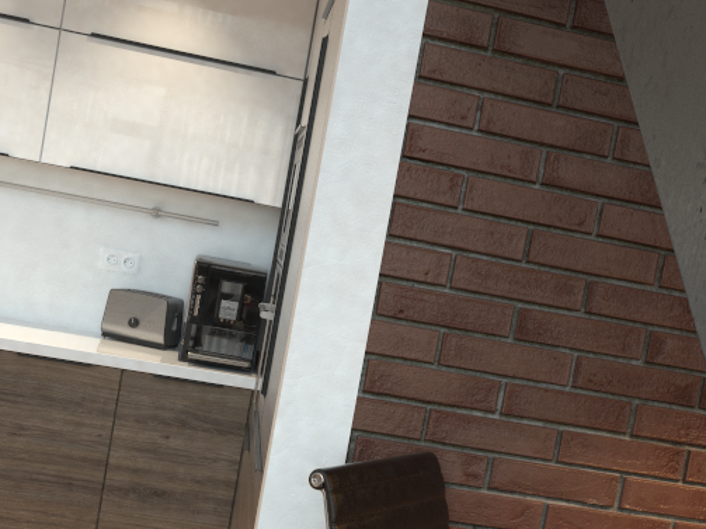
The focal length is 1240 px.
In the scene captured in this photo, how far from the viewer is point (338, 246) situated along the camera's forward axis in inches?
103

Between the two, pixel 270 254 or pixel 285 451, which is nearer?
pixel 285 451

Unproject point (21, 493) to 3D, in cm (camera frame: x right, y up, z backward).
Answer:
(-113, -79, -437)

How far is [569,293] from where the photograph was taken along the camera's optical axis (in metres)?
2.65

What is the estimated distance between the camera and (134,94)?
461 centimetres

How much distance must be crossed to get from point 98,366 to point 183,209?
33.0 inches

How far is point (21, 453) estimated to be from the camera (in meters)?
4.36

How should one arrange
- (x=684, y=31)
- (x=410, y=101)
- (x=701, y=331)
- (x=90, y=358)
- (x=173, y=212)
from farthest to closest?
(x=173, y=212), (x=90, y=358), (x=410, y=101), (x=684, y=31), (x=701, y=331)

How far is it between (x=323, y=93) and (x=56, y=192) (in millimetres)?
2122

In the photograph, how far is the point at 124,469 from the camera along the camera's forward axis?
4395mm

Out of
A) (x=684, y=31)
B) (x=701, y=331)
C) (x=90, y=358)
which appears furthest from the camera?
(x=90, y=358)

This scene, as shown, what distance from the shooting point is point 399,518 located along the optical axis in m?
2.40

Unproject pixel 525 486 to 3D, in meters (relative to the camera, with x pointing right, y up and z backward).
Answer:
(0.37, -0.48, -2.66)

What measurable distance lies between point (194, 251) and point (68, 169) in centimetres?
56

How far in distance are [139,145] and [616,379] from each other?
246cm

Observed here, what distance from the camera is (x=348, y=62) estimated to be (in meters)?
2.59

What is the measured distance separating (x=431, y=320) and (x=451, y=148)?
364 mm

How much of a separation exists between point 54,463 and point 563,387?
7.55ft

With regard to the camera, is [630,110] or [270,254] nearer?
[630,110]

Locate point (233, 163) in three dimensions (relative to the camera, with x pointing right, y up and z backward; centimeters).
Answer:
(-43, 36, -465)

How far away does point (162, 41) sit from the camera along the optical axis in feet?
15.1

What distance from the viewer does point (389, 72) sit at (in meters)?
2.60

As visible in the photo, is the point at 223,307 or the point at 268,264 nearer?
the point at 223,307
